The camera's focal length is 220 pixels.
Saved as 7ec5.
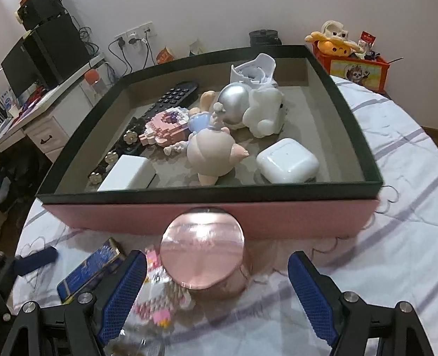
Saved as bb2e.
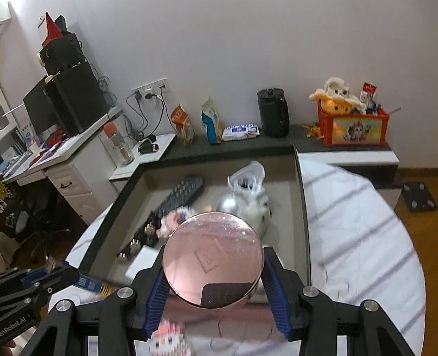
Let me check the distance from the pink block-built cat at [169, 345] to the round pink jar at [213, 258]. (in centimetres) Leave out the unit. 15.0
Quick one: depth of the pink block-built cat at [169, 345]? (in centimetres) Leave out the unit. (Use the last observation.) 16.2
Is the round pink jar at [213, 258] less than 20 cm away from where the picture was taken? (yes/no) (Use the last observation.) Yes.
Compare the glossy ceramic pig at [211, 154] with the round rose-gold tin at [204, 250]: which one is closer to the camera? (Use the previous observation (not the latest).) round rose-gold tin
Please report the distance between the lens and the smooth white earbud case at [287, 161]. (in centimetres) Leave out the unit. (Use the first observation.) 15.5
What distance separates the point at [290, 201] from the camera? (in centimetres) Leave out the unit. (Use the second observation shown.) 29.7
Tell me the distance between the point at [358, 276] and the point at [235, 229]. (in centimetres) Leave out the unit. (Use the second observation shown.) 18.7
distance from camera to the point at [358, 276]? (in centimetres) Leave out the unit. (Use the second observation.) 18.5
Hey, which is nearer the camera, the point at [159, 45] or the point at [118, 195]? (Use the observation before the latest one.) point at [118, 195]
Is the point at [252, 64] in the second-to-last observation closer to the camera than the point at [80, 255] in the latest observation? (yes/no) Yes.
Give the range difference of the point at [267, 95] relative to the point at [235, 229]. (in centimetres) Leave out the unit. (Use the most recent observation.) 84.1
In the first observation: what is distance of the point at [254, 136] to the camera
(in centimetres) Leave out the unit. 19.1
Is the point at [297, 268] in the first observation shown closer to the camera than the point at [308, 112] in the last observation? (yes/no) Yes.
